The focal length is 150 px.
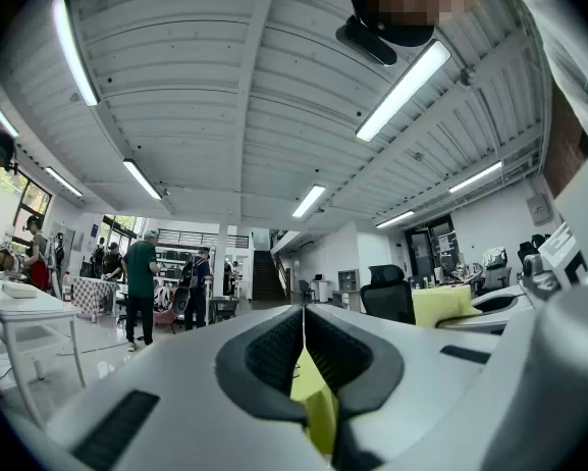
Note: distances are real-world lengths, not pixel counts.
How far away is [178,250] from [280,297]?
10.866 feet

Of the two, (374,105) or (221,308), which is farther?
(221,308)

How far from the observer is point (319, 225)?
498.2 cm

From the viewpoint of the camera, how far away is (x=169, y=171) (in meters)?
2.23

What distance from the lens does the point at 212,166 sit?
2.26 m

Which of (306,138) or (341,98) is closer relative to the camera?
(341,98)

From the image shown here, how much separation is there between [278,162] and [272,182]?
0.56m

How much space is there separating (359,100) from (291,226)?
3.71 m

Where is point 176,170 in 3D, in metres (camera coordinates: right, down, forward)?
(-2.090, -1.128, 2.227)

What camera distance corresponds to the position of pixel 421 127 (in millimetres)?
1271

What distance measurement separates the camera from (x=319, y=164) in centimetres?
230.7

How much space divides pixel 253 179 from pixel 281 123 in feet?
4.20

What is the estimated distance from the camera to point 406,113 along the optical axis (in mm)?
1269

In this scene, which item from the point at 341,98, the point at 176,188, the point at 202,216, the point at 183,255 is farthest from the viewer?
the point at 202,216

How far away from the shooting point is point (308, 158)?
2187 mm

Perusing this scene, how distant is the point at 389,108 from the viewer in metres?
1.01

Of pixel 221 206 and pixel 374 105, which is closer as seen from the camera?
pixel 374 105

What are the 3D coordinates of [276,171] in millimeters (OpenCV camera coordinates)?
(-303, -1091, 2493)

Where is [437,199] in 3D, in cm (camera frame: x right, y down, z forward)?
(383.5, -94.7, 308.3)

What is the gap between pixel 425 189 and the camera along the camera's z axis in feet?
9.09

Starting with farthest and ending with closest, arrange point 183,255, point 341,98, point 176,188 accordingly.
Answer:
point 183,255, point 176,188, point 341,98

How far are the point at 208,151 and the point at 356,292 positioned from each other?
445.9cm

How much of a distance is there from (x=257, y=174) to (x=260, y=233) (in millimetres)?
3115
